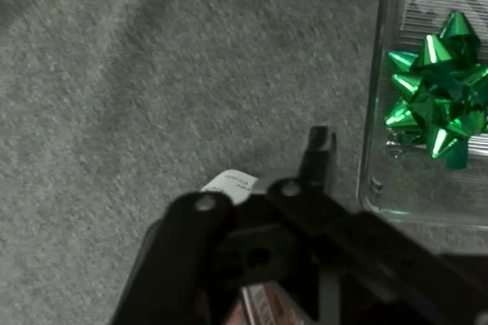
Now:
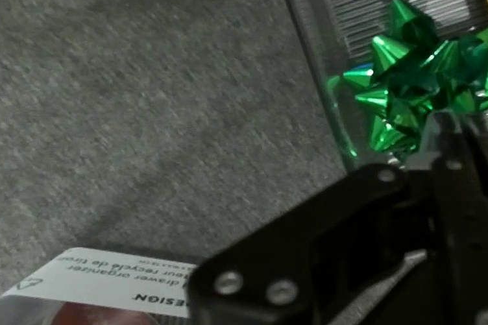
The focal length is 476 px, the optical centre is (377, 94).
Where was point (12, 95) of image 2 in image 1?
[209, 32]
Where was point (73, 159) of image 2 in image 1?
[243, 96]
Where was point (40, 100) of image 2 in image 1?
[232, 41]
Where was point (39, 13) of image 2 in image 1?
out of view
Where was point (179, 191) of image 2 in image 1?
hidden
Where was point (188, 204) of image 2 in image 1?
hidden
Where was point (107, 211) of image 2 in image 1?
[260, 144]
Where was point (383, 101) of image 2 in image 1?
moved
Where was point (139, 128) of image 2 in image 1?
[303, 82]
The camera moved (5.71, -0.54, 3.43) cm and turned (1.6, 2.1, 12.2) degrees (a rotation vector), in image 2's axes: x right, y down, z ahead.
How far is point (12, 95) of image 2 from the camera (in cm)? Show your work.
In image 1: (209, 32)
Lens distortion: small
Corrected for the turn = (209, 32) rotated by (-1.6, -2.1, -12.2) degrees = (182, 84)
Shift in x = 182 - 12 = 170 px
Pixels from centre = 182 - 377 = -195 px
Depth = (focal length · move right - pixels from centre · move ahead) / shift = (476 · 5.71 - (-195) · 3.43) / 170 = (2717.96 - (-668.85)) / 170 = 3386.81 / 170 = 19.9 cm
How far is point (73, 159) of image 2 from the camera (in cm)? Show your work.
In image 1: (243, 96)
Lens distortion: small
Corrected for the turn = (243, 96) rotated by (-1.6, -2.1, -12.2) degrees = (229, 140)
Shift in x = 229 - 73 = 156 px
Pixels from centre = 229 - 377 = -148 px
Depth = (focal length · move right - pixels from centre · move ahead) / shift = (476 · 5.71 - (-148) · 3.43) / 156 = (2717.96 - (-507.64)) / 156 = 3225.6 / 156 = 20.7 cm
